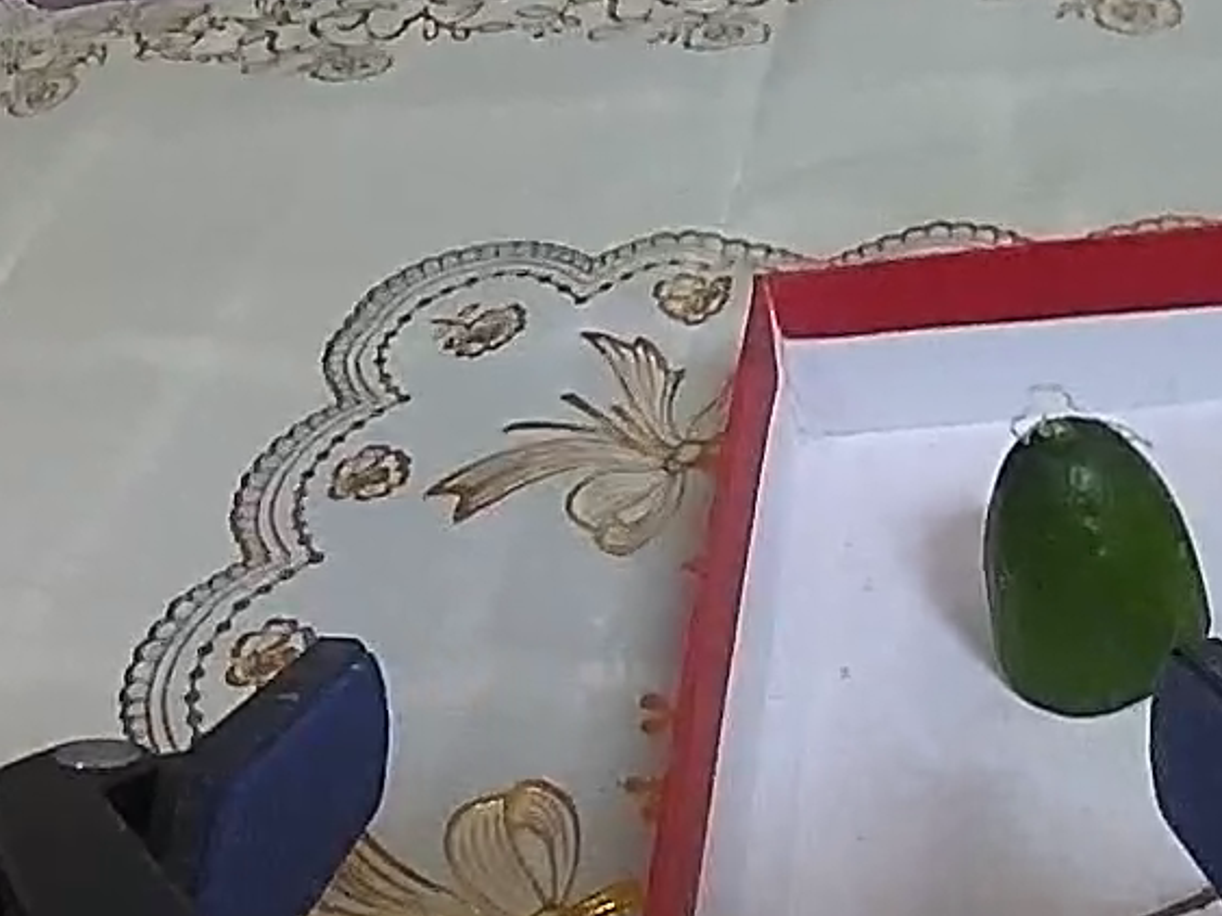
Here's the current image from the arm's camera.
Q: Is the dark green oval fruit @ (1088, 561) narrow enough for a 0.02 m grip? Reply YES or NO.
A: NO
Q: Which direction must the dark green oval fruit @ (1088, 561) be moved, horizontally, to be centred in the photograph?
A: Left
